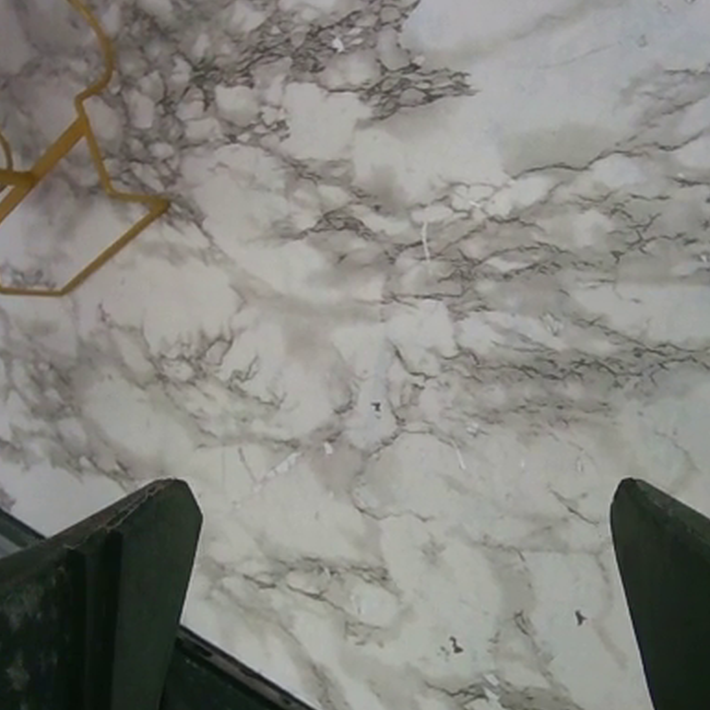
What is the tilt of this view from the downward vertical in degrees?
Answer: Around 40 degrees.
